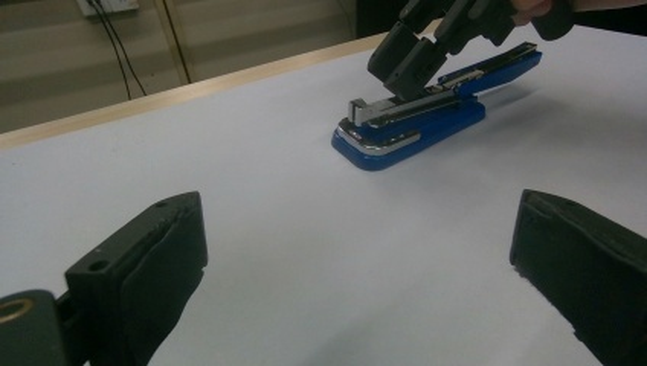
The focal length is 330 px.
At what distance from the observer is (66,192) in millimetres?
237

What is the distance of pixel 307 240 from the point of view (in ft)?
0.635

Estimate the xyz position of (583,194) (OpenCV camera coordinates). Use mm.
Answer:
(167, 7, 211)

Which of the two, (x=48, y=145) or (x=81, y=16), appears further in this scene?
(x=81, y=16)

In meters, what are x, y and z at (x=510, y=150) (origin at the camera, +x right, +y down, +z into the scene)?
(0.142, -0.025, 0.251)

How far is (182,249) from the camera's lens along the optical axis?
0.080 metres

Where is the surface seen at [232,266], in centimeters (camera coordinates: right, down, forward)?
(-5.0, 4.5, 18.2)

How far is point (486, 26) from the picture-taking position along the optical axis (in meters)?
0.211

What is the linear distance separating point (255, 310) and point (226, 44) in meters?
1.453

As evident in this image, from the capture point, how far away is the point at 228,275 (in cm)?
17.7

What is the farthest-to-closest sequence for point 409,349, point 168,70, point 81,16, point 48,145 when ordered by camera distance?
point 168,70 > point 81,16 > point 48,145 > point 409,349

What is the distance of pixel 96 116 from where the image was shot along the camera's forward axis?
0.373 meters

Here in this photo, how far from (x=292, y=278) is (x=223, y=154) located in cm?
13.2

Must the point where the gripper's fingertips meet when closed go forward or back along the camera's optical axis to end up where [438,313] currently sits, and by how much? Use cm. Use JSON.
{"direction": "forward", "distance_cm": 4.2}

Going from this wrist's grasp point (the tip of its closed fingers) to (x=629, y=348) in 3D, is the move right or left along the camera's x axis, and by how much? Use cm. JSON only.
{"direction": "right", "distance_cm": 4.8}

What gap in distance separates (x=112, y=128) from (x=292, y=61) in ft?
0.859

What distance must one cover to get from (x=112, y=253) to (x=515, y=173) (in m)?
0.242

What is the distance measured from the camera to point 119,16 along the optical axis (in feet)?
3.703

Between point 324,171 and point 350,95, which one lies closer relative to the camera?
point 324,171

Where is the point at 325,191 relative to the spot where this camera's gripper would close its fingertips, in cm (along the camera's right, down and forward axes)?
(-0.8, -0.2, 11.2)

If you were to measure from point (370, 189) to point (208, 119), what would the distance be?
0.576 ft

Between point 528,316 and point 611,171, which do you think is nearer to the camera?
point 528,316

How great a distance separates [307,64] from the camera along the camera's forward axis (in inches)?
18.47

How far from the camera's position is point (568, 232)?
7.2 cm

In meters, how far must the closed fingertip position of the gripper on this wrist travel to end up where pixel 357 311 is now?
0.070

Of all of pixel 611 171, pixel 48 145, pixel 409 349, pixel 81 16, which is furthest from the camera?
pixel 81 16

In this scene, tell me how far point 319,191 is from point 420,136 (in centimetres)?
9.1
